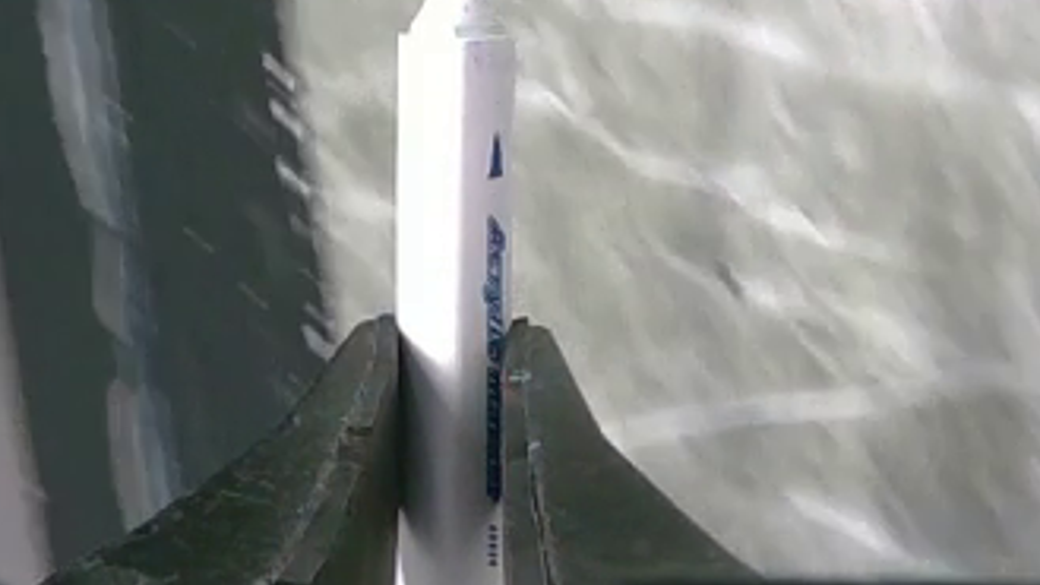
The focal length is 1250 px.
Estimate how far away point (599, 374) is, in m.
0.25
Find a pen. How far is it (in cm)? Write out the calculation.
Position in the image: (456, 55)
Edges: (404, 334), (505, 335)
Span in the image = sqrt((505 - 404)^2 + (335 - 334)^2) = 101 px
Physical span ≈ 1.1 cm
Distance = focal length * physical span / span in the image = 1250 * 1.1 / 101 = 13.6 cm
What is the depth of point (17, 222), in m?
0.34
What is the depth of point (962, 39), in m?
0.20
